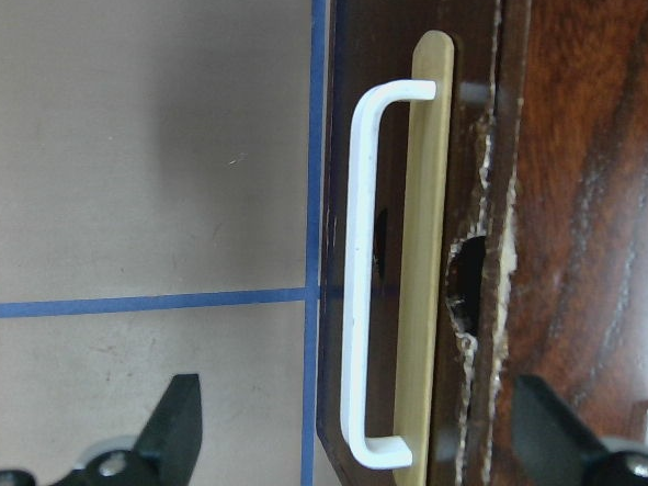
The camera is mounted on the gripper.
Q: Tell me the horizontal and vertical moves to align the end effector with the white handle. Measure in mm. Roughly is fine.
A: Right by 22 millimetres, down by 78 millimetres
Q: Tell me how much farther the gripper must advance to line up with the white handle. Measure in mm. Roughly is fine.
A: 57 millimetres
